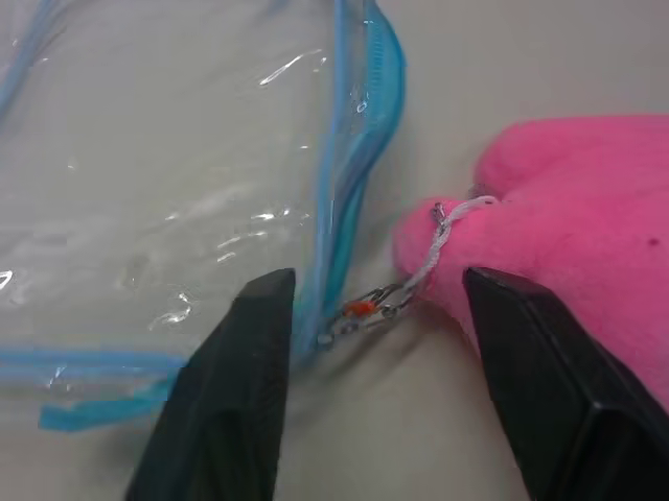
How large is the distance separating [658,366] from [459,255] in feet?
0.150

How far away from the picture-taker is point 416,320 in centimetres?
11.7

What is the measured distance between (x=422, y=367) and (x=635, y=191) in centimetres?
6.6

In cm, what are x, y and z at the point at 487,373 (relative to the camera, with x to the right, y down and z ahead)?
(3.1, 2.4, 8.2)

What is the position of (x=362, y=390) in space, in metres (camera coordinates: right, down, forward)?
(0.007, 0.037, 0.111)

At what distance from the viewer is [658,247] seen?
7.8 cm

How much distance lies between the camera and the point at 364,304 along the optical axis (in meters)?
0.119

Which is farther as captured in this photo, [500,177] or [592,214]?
[500,177]

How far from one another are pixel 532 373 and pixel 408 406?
0.152 feet

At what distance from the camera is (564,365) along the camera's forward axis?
0.061 m

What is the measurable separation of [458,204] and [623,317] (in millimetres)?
47

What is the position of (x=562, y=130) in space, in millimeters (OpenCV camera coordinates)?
(69, -37, 124)

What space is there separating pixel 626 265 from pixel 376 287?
62mm

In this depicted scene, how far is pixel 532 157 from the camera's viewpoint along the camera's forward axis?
0.124 meters

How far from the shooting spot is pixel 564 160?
0.383ft

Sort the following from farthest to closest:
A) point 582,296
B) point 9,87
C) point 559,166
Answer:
point 9,87 → point 559,166 → point 582,296

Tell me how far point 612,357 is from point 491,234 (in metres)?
0.045

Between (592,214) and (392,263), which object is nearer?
(592,214)

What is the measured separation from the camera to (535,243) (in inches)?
3.70

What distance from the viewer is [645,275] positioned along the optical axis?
78 millimetres

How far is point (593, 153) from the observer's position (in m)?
0.113

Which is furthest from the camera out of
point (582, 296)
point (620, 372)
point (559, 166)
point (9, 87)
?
point (9, 87)

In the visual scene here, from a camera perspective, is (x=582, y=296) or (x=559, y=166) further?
(x=559, y=166)
